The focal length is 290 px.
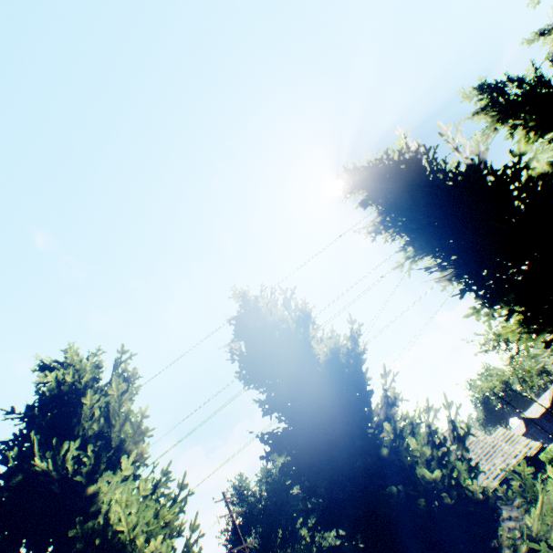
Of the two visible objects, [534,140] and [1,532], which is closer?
[1,532]

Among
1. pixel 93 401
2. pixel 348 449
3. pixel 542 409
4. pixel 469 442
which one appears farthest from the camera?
pixel 542 409

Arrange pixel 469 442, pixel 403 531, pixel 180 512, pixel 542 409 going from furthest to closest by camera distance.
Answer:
pixel 542 409 > pixel 469 442 > pixel 180 512 > pixel 403 531

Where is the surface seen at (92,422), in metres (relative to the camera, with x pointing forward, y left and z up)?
(6.86, 4.32, -3.42)

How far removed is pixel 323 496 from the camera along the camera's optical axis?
455 centimetres

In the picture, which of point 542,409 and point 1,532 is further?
point 542,409

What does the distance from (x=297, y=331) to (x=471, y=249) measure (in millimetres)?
4481

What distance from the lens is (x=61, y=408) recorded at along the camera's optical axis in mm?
6903

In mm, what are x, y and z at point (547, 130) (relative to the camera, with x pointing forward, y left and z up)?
(9115, -8481, 4539)

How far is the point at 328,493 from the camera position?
13.4 feet

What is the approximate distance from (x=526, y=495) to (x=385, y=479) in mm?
2064

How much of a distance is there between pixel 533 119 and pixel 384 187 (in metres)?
5.40

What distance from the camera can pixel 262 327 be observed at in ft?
22.8

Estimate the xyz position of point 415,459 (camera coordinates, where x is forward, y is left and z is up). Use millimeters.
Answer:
(3958, -1890, -2484)

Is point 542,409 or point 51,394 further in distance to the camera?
point 542,409

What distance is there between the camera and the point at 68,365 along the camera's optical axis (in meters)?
8.44

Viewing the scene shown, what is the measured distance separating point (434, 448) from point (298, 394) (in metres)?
2.07

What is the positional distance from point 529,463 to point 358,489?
2281cm

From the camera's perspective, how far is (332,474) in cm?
459

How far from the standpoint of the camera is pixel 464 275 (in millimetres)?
7497

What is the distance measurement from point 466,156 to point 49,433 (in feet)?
39.3

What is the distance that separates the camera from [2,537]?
5.14 metres

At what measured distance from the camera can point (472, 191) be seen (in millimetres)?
6323
